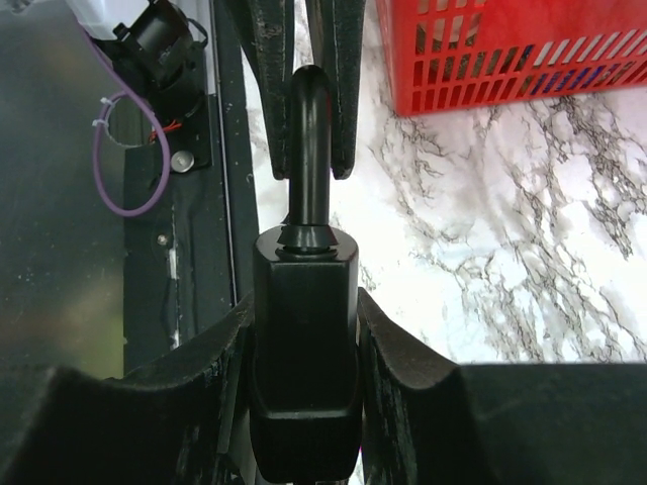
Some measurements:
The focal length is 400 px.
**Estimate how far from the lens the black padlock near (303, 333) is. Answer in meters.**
~0.077 m.

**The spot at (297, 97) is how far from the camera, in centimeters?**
~9.1 cm.

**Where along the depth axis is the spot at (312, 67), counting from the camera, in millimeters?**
~90 mm.

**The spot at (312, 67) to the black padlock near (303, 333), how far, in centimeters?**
~5.9 cm.

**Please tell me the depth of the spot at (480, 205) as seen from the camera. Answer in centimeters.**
~43.8 cm.

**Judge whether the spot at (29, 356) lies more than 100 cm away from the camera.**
No.

